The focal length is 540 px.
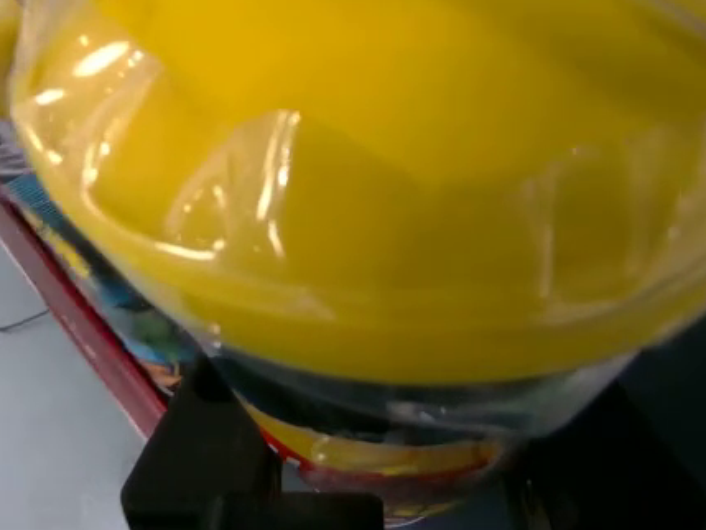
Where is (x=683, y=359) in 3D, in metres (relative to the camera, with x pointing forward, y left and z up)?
(0.283, -0.170, -0.049)

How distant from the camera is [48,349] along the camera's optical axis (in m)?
1.35

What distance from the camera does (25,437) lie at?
125.4 centimetres

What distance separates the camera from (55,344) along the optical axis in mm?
1356

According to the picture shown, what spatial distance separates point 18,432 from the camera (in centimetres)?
126.2

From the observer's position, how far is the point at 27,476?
121.0 cm

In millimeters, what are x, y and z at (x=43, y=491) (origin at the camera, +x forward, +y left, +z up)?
(1191, 701, -511)

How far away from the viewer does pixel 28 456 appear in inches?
48.48

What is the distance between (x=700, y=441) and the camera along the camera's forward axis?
10.35 inches

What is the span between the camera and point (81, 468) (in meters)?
1.20

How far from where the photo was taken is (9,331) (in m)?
1.39
